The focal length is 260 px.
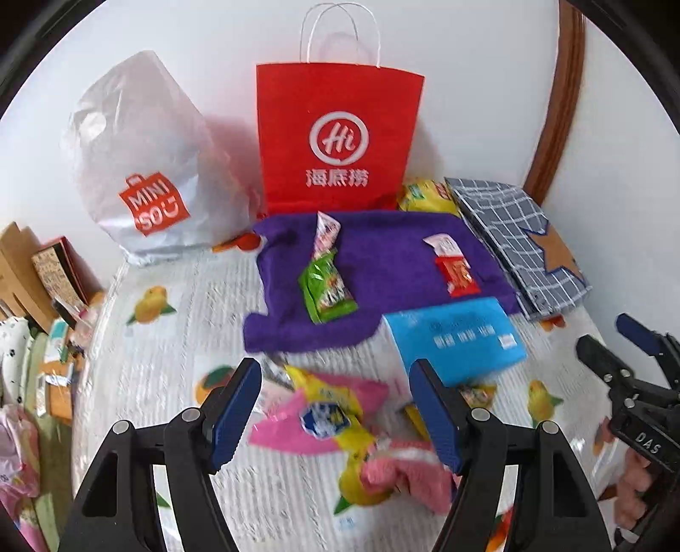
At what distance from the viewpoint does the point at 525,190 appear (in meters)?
0.556

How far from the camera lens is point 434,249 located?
40.3cm

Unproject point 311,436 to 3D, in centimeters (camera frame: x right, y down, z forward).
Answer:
(-1.8, 11.0, 18.1)

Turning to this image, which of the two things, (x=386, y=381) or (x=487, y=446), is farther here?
(x=386, y=381)

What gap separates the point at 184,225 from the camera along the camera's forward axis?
0.320 meters

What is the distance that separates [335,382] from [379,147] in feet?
1.073

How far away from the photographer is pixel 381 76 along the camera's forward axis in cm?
25.1

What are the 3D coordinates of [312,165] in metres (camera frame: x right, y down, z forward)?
(-0.033, -0.191, 0.351)

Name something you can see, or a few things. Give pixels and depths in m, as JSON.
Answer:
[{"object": "blue box", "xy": [454, 335], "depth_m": 0.236}, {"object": "red paper bag", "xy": [340, 136], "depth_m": 0.321}, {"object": "long pink-white packet", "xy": [324, 231], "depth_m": 0.372}, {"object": "red packet", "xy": [459, 276], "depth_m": 0.346}, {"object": "green packet", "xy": [327, 289], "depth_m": 0.289}, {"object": "purple towel", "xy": [382, 271], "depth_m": 0.367}]

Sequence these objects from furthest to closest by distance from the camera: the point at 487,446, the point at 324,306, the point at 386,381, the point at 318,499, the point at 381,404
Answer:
the point at 324,306 → the point at 386,381 → the point at 381,404 → the point at 318,499 → the point at 487,446

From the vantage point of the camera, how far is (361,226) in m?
0.415

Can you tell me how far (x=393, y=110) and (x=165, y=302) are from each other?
1.368 feet

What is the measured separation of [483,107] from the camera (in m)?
0.391

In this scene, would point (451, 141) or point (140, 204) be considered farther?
point (451, 141)

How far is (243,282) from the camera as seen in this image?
342 millimetres

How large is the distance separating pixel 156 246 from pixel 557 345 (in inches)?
25.63

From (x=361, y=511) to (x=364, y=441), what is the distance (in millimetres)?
72

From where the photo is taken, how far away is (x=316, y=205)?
403 mm
